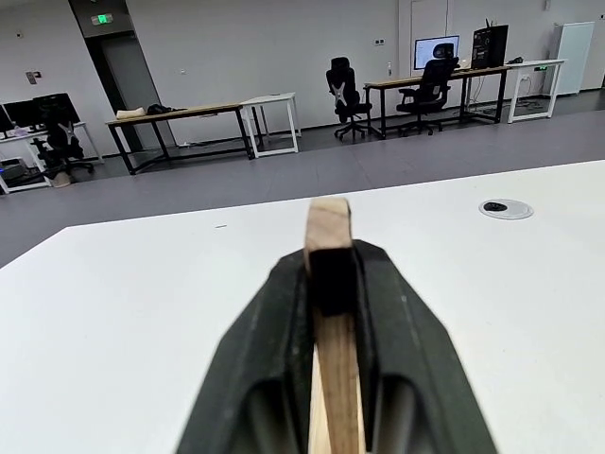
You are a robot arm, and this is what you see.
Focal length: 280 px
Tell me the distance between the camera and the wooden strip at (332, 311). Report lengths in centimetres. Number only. 8.0
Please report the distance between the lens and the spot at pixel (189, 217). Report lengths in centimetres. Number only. 42.6
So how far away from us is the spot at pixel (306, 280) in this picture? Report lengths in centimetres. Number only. 7.6
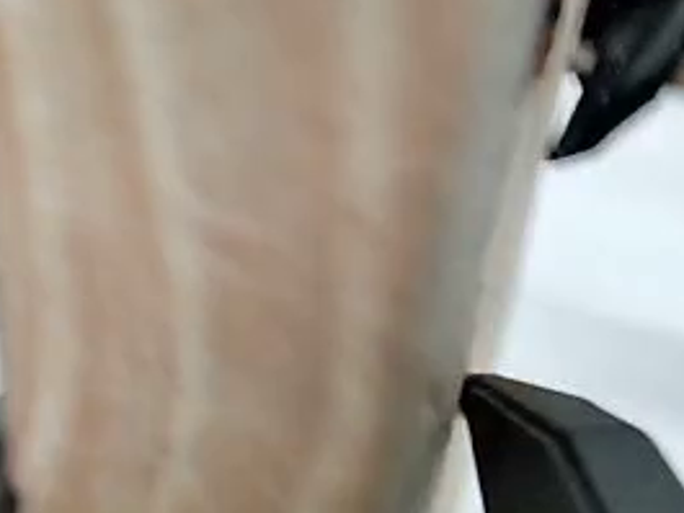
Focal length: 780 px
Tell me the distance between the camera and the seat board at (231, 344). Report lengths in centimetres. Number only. 6.0
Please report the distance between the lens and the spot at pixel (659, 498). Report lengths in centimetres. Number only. 6.6
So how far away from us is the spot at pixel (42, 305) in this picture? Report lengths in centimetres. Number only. 6.0
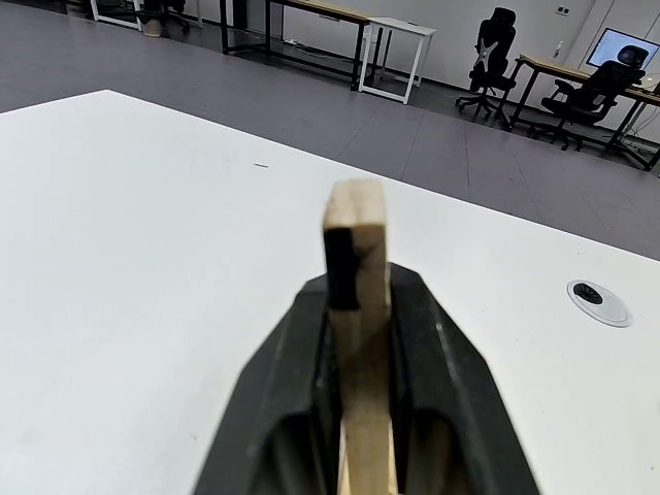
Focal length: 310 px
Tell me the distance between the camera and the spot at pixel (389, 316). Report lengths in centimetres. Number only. 6.6
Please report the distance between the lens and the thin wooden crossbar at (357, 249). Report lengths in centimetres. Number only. 6.1
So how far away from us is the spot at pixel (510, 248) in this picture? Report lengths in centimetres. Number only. 38.7
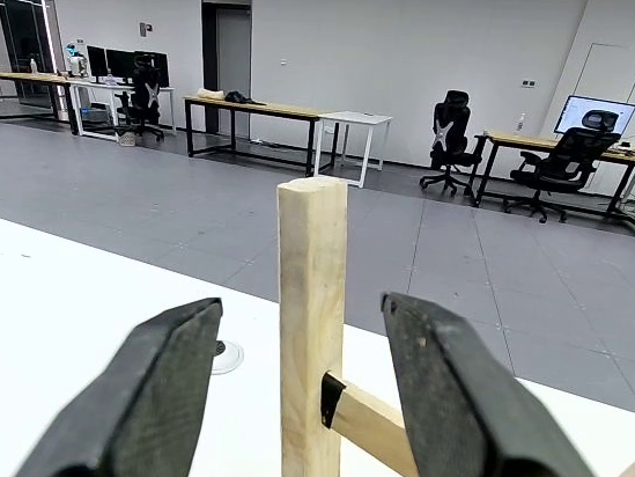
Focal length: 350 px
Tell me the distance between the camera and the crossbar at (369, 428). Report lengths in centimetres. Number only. 13.0
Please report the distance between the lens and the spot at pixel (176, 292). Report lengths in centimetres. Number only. 44.4
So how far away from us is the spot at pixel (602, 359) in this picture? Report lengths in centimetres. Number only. 138.8
